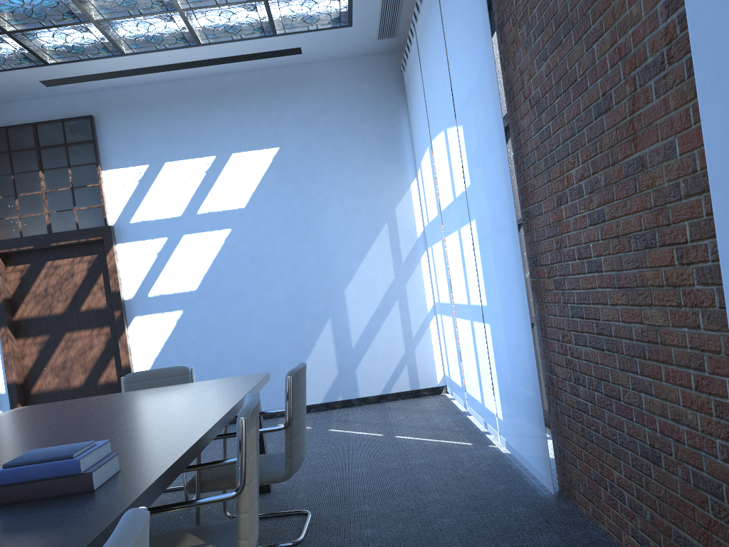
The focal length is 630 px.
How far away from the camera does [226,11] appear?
5.79 m

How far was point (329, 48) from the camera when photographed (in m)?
6.95

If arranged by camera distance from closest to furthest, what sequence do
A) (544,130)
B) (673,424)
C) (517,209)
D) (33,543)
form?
(33,543) → (673,424) → (544,130) → (517,209)

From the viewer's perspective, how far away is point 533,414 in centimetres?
365

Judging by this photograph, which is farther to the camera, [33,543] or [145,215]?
[145,215]

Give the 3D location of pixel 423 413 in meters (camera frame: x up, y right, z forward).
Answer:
(-1.15, 0.59, 6.35)

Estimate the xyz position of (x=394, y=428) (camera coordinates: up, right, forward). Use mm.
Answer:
(-1202, 274, 5848)

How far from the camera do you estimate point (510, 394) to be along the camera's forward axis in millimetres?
4145

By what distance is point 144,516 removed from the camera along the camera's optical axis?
1.17m

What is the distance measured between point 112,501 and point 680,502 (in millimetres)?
1846

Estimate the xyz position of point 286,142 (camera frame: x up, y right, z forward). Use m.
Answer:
(1.79, -0.90, 7.26)

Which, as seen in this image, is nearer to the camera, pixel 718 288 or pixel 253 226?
pixel 718 288

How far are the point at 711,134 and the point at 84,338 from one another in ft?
23.2

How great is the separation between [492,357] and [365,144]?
143 inches

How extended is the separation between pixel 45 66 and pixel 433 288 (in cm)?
467

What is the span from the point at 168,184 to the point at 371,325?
9.30 feet

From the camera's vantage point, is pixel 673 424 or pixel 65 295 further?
pixel 65 295

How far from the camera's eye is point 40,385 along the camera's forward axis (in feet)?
23.8

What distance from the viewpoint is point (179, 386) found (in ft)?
14.4

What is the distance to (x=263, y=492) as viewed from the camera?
4355 millimetres

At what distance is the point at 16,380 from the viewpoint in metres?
7.14

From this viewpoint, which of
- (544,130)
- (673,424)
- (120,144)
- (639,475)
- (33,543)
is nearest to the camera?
(33,543)

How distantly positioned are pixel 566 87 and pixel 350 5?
12.9 ft
